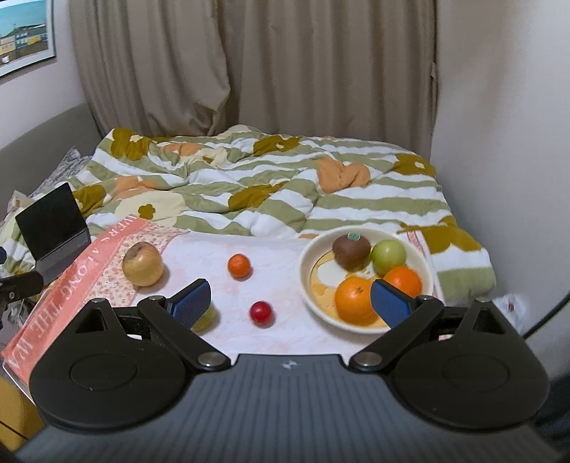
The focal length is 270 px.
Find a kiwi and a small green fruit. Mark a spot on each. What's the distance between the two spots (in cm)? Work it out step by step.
Kiwi: at (351, 249), depth ≈ 38.8 cm
Small green fruit: at (388, 253), depth ≈ 36.7 cm
Gap across the image ≈ 5.2 cm
Depth gap = 38.8 − 36.7 = 2.1 cm
Distance = √(gap across the image² + depth gap²) = √(5.2² + 2.1²) = 5.6 cm
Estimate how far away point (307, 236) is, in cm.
70.0
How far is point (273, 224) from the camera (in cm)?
74.4
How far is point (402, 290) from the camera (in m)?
0.315
